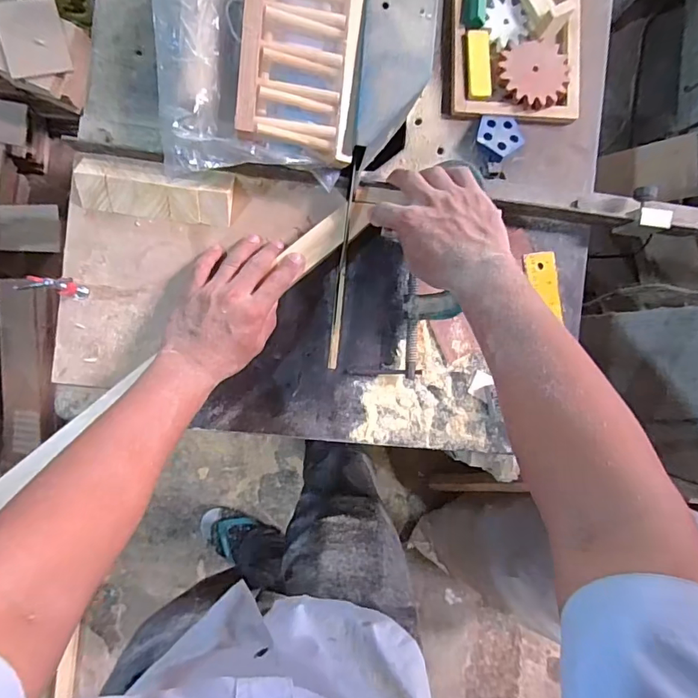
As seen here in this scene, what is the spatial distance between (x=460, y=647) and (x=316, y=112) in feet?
4.757

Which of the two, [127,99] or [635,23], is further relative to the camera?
[635,23]

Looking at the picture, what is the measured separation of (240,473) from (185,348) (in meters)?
0.902

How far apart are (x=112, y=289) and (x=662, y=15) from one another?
5.664 feet

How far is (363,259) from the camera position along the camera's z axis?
561mm

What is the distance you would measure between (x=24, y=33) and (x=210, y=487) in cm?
107.6

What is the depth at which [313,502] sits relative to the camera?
2.373 feet

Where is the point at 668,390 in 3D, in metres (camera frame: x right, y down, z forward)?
(0.459, 0.059, 0.685)

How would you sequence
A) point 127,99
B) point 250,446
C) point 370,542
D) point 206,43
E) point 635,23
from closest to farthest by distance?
1. point 206,43
2. point 127,99
3. point 370,542
4. point 250,446
5. point 635,23

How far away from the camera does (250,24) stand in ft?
1.470

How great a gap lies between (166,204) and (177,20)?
0.563ft

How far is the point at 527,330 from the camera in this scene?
1.190 ft

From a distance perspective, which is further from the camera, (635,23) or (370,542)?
(635,23)

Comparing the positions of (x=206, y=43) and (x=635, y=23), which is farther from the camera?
(x=635, y=23)

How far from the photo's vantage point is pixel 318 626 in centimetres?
49.7

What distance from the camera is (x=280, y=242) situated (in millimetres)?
540

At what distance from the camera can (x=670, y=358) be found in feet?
2.245

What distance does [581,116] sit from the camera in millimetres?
594

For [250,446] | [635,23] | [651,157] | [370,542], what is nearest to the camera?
[370,542]

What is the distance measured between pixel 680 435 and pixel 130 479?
669 mm

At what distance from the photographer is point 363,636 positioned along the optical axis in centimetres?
49.0

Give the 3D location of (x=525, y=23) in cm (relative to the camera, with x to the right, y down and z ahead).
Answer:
(21.0, -38.7, 56.8)

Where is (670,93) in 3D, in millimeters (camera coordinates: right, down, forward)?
(948, -754, 1409)
